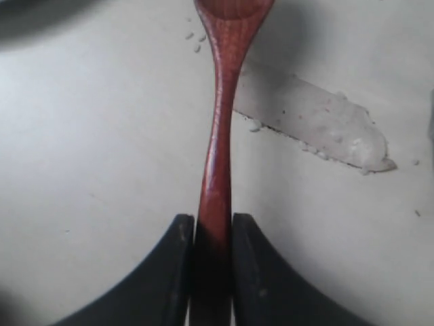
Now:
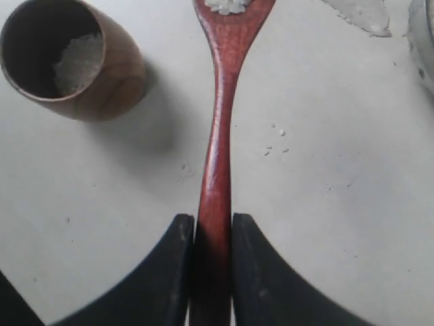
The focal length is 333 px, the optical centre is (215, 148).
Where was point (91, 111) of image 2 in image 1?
out of view
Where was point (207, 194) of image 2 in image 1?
moved
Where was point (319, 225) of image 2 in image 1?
out of view
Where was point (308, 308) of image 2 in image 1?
on the gripper
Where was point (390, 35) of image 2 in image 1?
[395, 167]
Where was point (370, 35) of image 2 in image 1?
[363, 173]
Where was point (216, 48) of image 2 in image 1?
moved
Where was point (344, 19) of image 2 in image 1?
[314, 154]
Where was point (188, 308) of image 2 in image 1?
on the gripper
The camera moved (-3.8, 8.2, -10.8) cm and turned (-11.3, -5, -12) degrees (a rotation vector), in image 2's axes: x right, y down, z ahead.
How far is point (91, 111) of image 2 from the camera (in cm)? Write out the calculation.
Same point in image 1: out of view, so can't triangulate
Estimated depth: about 21.2 cm
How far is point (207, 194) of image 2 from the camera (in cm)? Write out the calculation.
Same point in image 1: it moved, so can't triangulate
Estimated depth: about 10.3 cm
